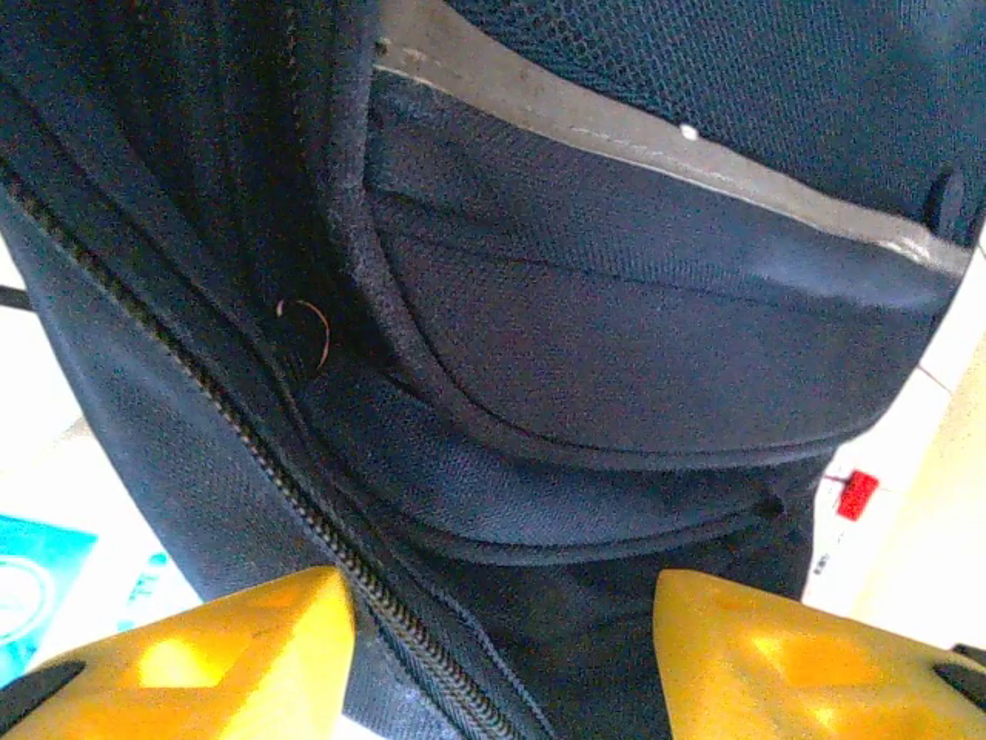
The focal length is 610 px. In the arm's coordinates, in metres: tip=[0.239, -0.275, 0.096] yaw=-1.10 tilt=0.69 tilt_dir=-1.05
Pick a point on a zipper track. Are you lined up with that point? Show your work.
Zipper track: pixel (459, 689)
Where the gripper would land if lowered straight down: (409, 514)
Error right in the image ≈ -0.007 m, ignoring height (the point only appears right of the landing spot because of the viewpoint)
Error up in the image ≈ -0.014 m
Image right, in the arm's axes = (cos(yaw), sin(yaw)) = (cos(-1.10), sin(-1.10)) = (0.454, -0.891)
Image up, in the arm's axes = (-sin(yaw), cos(yaw)) = (0.891, 0.454)
Move = error right × image right + error up × image up = -0.007 × (0.454, -0.891) + (-0.014) × (0.891, 0.454) = (-0.016, 0.000) m
Target = tip + move = (0.239, -0.275) + (-0.016, 0.000) = (0.223, -0.275) m
Length of the move = √((-0.016)² + 0.000²) = 0.016 m
Lined up (within 0.02 m)? 0.016 < 0.02, so yes
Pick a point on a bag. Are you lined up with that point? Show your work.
Bag: pixel (501, 309)
Where the gripper would land if lowered straight down: (409, 514)
Error right in the image ≈ 0.024 m
Error up in the image ≈ 0.034 m
Image right, in the arm's axes = (cos(yaw), sin(yaw)) = (cos(-1.10), sin(-1.10)) = (0.454, -0.891)
Image up, in the arm's axes = (-sin(yaw), cos(yaw)) = (0.891, 0.454)
Move = error right × image right + error up × image up = 0.024 × (0.454, -0.891) + 0.034 × (0.891, 0.454) = (0.041, -0.006) m
Target = tip + move = (0.239, -0.275) + (0.041, -0.006) = (0.280, -0.281) m
Length of the move = √(0.041² + (-0.006)²) = 0.041 m
Lined up (within 0.02 m)? 0.041 ≥ 0.02, so no
